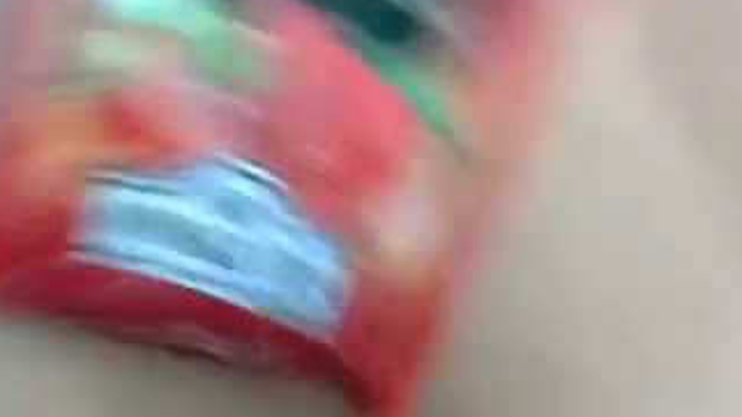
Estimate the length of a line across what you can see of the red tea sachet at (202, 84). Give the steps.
Physical size ≈ 6.5 cm
Edge pixels: (15, 24), (508, 184)
Size in the image = sqrt((508 - 15)^2 + (184 - 24)^2) = 518 px
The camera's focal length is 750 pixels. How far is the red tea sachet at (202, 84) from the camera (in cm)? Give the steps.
Depth = focal length * physical size / size in the image = 750 * 6.5 / 518 = 9.4 cm
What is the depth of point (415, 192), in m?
0.10
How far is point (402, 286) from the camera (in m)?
0.10
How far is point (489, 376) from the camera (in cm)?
10.5
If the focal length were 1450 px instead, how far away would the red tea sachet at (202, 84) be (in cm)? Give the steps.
Depth = focal length * physical size / size in the image = 1450 * 6.5 / 518 = 18.2 cm
